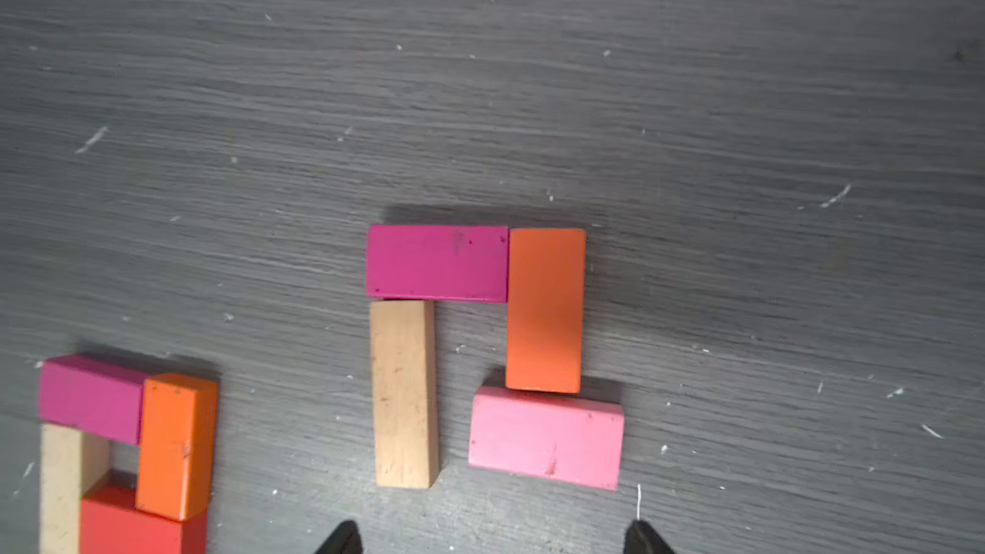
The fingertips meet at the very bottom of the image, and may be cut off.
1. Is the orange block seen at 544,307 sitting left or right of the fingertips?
right
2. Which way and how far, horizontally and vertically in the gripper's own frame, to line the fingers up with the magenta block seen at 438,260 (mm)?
27 mm left and 27 mm up
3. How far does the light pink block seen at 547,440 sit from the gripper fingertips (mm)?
71 mm
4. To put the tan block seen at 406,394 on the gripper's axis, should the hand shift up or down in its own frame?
down
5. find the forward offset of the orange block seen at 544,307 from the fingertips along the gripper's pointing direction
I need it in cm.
8.1 cm
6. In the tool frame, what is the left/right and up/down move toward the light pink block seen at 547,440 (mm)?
17 mm right and 31 mm down
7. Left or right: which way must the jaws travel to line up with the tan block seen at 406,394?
left
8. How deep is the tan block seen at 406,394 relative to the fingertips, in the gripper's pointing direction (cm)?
7.6 cm
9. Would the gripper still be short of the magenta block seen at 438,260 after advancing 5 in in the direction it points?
no
